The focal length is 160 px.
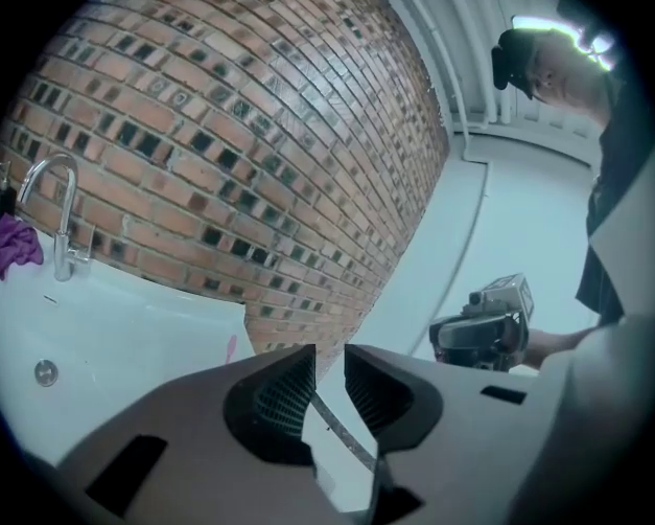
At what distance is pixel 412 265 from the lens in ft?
3.316

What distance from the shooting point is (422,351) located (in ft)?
2.578

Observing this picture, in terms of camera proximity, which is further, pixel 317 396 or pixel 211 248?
pixel 317 396

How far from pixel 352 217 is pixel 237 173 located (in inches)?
17.39

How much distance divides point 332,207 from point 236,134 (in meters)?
0.371

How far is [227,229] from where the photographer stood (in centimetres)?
37.0

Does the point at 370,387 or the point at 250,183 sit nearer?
the point at 370,387

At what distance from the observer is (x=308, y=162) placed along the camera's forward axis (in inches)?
17.07

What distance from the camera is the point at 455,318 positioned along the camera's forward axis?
0.648 ft

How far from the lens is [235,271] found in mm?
425

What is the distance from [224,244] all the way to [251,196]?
0.147 meters

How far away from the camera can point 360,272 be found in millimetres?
820

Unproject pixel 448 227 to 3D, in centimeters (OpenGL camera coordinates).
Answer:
(83.6, 24.8, -92.2)

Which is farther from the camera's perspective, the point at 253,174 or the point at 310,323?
the point at 310,323

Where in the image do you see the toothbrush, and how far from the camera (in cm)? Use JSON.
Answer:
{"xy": [229, 346], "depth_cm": 32.1}

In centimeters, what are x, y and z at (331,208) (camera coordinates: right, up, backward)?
(1.5, 19.4, -55.1)

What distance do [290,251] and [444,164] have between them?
1.482 metres

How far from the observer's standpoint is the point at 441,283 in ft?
2.805
